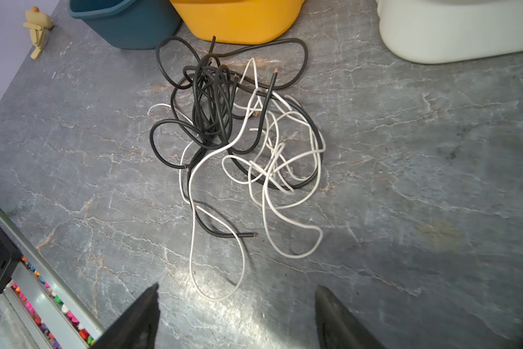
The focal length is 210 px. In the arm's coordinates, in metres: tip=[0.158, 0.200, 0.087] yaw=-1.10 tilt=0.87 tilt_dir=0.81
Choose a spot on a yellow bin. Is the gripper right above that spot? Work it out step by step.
Yellow bin: at (240, 21)
Where the gripper would land: (270, 281)
Offset right in the image ≈ -0.007 m
Offset up in the image ≈ 0.214 m
Image right, in the arm's axes = (cos(yaw), sin(yaw)) = (cos(-1.10), sin(-1.10)) = (0.454, -0.891)
Image up, in the arm's axes = (-sin(yaw), cos(yaw)) = (0.891, 0.454)
Move = offset right × image right + offset up × image up = -0.007 × (0.454, -0.891) + 0.214 × (0.891, 0.454) = (0.187, 0.103) m
New position = tip + move = (0.158, 0.200) + (0.187, 0.103) = (0.345, 0.303) m
Length of the move = √(0.187² + 0.103²) = 0.213 m
Lined up (within 0.02 m)? 0.213 ≥ 0.02, so no
